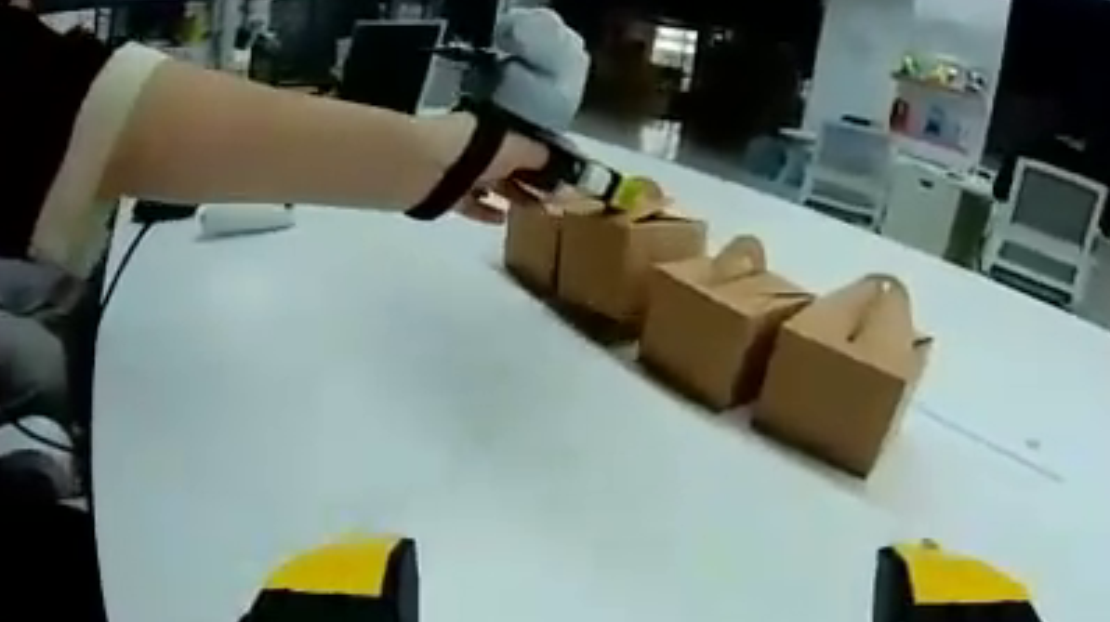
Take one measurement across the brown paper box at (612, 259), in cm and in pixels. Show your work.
Real span: about 13.3 cm
Edge pixels: (569, 308), (665, 203)
Apparent span = sqrt((665 - 569)^2 + (308 - 203)^2) = 142 px
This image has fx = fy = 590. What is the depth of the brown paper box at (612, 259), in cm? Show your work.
Depth = focal length * real span / apparent span = 590 * 13.3 / 142 = 55.3 cm
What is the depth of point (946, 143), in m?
3.509
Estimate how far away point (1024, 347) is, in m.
0.655
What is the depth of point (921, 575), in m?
0.088
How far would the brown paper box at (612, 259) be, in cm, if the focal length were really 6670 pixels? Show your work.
Depth = focal length * real span / apparent span = 6670 * 13.3 / 142 = 624.7 cm
